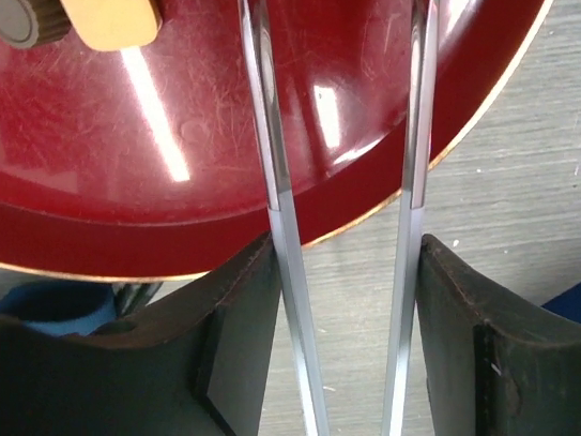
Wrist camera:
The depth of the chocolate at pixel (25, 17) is fourteen centimetres.
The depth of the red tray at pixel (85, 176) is nineteen centimetres.
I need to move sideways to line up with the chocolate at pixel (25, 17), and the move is ten centimetres left.
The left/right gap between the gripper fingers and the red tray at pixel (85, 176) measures eleven centimetres left.
